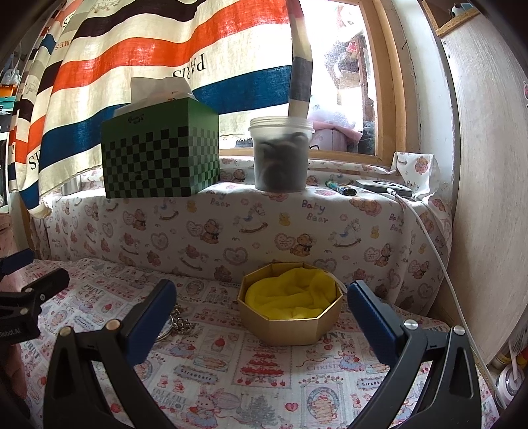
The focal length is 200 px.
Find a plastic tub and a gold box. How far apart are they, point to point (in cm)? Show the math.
Plastic tub: pixel (281, 139), depth ~ 24.9 cm
Gold box: pixel (299, 331), depth ~ 17.7 cm
Offset in the image plane ~ 21.7 cm
Depth offset = 24.9 - 17.7 = 7.2 cm
Distance = sqrt(offset in the image plane**2 + depth offset**2) = sqrt(21.7**2 + 7.2**2) = 22.9 cm
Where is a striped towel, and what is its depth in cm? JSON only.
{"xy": [231, 49], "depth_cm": 22.9}
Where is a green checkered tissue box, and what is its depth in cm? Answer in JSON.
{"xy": [158, 149], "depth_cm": 22.8}
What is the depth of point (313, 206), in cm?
25.0
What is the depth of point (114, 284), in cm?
25.5
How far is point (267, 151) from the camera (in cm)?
26.0
